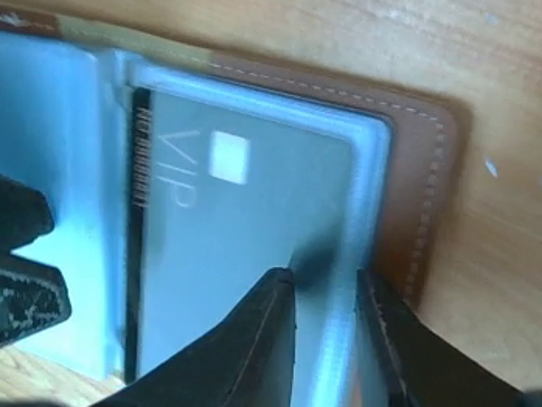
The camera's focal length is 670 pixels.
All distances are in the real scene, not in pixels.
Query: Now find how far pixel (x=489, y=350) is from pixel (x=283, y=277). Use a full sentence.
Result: In the real scene, pixel (x=283, y=277) and pixel (x=489, y=350) are separated by 5.0 centimeters, point to point.
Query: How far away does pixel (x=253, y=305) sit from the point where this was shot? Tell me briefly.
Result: The camera is separated from pixel (x=253, y=305) by 11.8 centimeters.
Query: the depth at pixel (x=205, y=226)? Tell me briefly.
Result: The range from the camera to pixel (x=205, y=226) is 16.1 centimeters.
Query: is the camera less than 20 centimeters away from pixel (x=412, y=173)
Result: yes
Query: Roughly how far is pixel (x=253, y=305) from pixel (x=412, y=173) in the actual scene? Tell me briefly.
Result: The estimated distance from pixel (x=412, y=173) to pixel (x=253, y=305) is 4.6 centimeters.
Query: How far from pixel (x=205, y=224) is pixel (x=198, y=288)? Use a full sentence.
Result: A straight line from pixel (x=198, y=288) to pixel (x=205, y=224) would be 1.8 centimeters long.
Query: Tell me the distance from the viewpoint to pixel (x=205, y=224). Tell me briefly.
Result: Measured from the camera, pixel (x=205, y=224) is 16.1 centimeters away.
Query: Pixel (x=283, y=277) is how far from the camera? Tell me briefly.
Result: In camera coordinates, pixel (x=283, y=277) has a depth of 13.8 centimeters.
